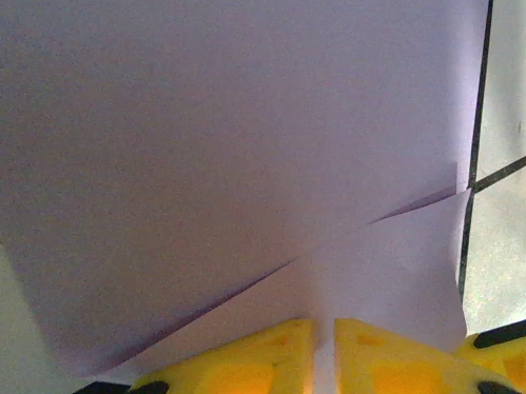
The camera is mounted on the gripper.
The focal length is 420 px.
<question>After a 4 centimetres push forward along its pointing axis, is the end effector still shy of the paper at (386, 275)? Return a boolean.</question>
<answer>false</answer>
<question>Report the horizontal and vertical correction that brings the gripper in line with the paper at (386, 275).</question>
<answer>Move the gripper 1.7 centimetres right and 0.4 centimetres up.</answer>
